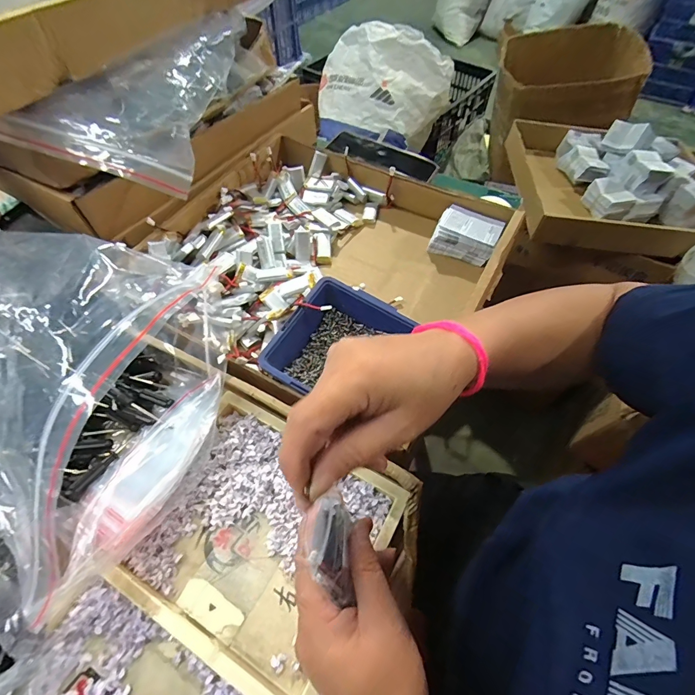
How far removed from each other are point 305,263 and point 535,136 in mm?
733

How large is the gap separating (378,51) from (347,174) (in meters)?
0.812

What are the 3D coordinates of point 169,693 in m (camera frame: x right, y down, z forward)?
(-0.123, 0.238, 0.268)

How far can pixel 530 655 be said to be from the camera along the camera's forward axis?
0.241m

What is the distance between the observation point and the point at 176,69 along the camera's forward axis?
0.389m

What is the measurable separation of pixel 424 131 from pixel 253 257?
1162 millimetres

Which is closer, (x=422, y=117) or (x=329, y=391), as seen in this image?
(x=329, y=391)

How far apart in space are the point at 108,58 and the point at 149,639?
0.511 meters

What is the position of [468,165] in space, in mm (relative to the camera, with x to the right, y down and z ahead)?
(432, -648, 1347)

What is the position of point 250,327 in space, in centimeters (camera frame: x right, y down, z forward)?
(-10.6, -2.2, 42.0)

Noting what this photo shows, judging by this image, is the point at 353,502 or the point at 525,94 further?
the point at 525,94

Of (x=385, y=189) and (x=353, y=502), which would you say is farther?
(x=385, y=189)

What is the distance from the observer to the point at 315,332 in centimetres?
40.0

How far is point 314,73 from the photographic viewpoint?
1.529 metres

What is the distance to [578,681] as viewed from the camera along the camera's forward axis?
0.195 m

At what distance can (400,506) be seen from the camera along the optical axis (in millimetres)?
311

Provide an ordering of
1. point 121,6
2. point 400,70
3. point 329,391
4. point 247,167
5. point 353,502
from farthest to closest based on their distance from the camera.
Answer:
point 400,70
point 247,167
point 121,6
point 353,502
point 329,391

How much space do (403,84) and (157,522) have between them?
4.159 feet

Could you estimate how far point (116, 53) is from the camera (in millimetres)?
380

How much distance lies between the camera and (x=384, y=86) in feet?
3.542

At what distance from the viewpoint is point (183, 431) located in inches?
13.17

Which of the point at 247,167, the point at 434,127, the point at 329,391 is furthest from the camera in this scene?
the point at 434,127

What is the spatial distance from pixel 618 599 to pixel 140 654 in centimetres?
31.4
